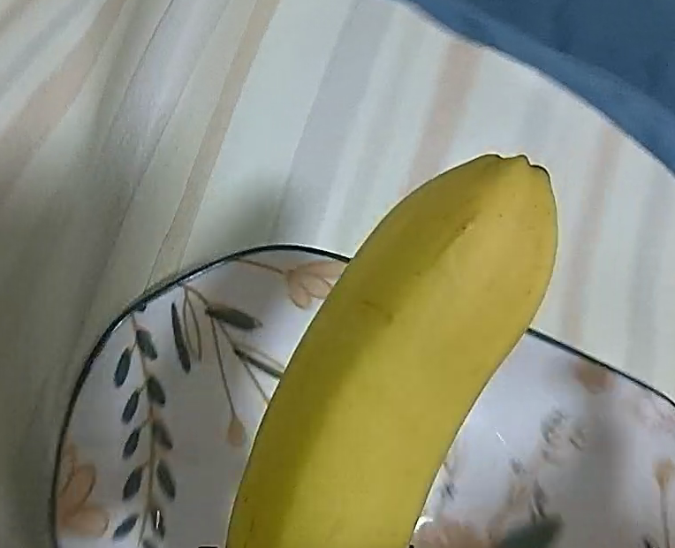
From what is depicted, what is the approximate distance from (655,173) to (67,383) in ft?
0.861

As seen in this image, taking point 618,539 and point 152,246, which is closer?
point 152,246

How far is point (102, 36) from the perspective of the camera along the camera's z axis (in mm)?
170

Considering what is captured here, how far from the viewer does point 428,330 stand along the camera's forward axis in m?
0.082

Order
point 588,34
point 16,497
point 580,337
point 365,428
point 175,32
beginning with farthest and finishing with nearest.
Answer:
point 588,34 → point 580,337 → point 175,32 → point 16,497 → point 365,428

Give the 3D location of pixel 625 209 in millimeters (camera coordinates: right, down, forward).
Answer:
(130, -37, 222)

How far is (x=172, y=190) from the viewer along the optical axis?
16.4 cm

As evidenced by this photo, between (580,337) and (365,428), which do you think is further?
(580,337)

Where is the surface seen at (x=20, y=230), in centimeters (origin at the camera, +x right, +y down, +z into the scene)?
(-9.2, -1.8, 14.1)

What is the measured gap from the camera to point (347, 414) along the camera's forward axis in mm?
78

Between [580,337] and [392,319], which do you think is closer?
[392,319]

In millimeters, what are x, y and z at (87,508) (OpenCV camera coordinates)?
(-72, 64, 131)

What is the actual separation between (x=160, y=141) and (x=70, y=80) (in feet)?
0.134

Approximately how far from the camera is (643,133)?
0.763ft

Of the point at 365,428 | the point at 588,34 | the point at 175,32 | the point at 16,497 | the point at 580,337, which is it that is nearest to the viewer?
the point at 365,428

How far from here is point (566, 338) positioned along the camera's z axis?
0.205m

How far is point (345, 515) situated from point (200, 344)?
94 mm

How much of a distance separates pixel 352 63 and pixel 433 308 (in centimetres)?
13.9

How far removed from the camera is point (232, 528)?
0.290 ft

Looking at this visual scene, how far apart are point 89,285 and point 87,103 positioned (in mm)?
63

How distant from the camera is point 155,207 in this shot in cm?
16.2

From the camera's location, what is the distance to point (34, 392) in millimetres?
132

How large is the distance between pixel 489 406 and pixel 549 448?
3.4 cm
